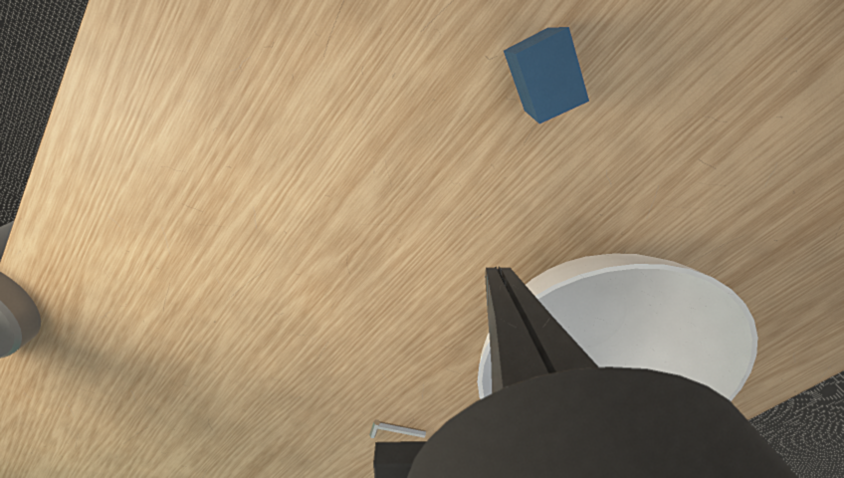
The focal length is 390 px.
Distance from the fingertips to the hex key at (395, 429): 27 cm.
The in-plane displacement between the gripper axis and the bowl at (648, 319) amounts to 14 cm right and 10 cm down.
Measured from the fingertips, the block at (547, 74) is 10 cm away.
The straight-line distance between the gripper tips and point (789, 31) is 21 cm.
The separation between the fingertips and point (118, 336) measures 34 cm.
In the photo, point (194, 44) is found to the left of the gripper.
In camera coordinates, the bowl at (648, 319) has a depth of 29 cm.
